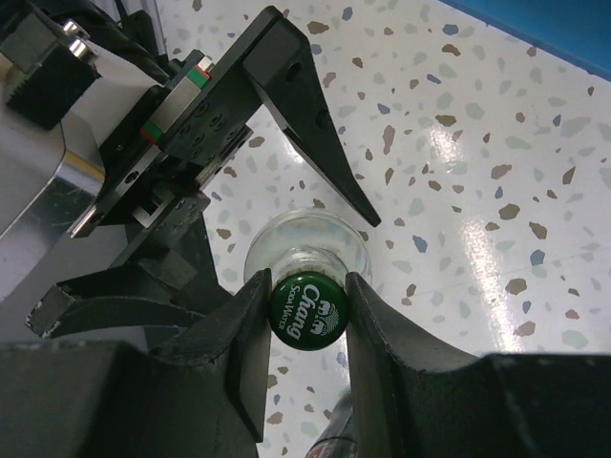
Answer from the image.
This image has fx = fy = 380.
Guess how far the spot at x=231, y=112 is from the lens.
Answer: 0.15 metres
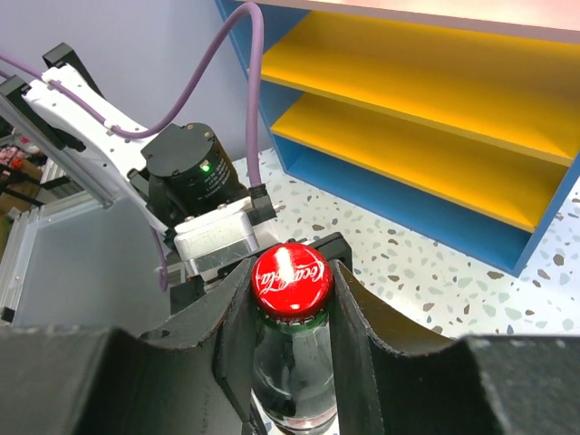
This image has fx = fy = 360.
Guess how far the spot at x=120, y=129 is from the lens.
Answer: 0.37 metres
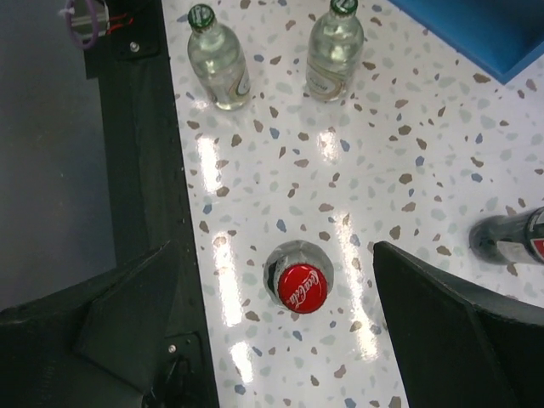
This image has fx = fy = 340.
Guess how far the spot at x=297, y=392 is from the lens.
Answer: 0.44 metres
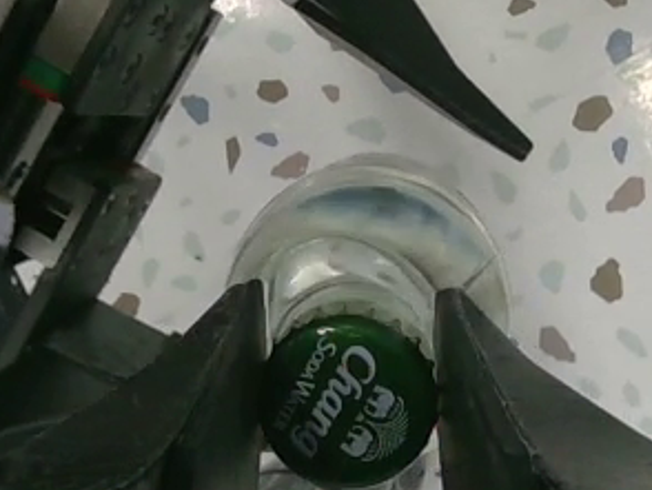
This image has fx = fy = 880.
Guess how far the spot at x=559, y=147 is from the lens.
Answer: 0.40 metres
